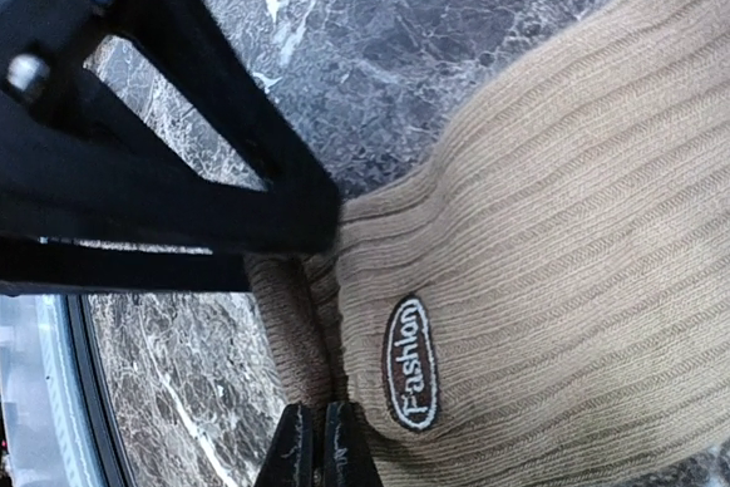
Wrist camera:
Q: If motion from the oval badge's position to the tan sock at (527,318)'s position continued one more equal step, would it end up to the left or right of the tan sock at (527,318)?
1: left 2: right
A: 2
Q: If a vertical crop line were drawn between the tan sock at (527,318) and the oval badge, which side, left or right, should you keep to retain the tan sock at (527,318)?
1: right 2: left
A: 1
